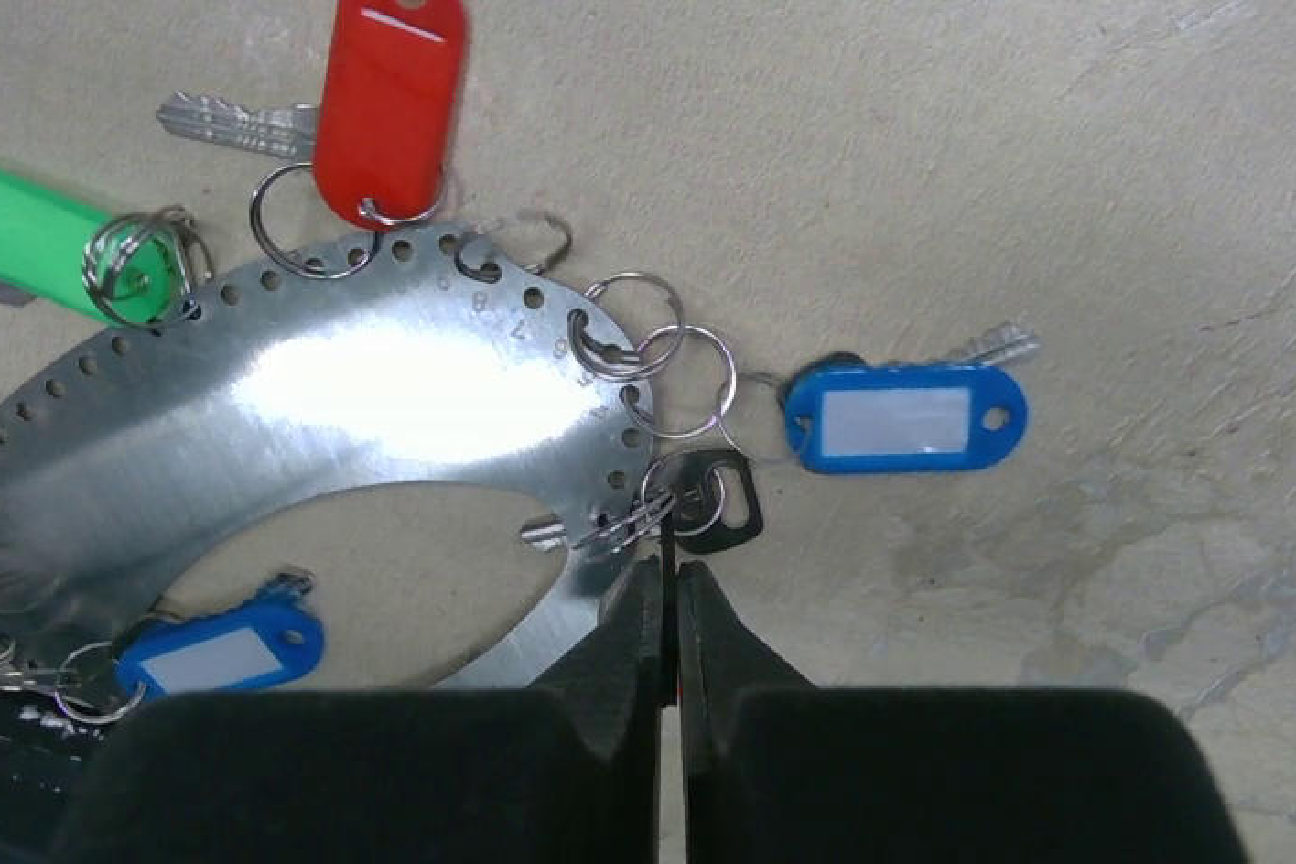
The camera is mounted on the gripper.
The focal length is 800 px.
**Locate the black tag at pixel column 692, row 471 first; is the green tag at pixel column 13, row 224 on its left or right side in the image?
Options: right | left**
left

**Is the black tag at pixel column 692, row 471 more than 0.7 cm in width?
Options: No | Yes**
Yes

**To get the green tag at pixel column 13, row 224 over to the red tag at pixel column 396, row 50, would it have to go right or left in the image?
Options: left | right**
right

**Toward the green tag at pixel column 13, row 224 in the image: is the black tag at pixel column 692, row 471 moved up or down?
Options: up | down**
up

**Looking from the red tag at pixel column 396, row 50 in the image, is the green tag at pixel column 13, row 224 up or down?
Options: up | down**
down

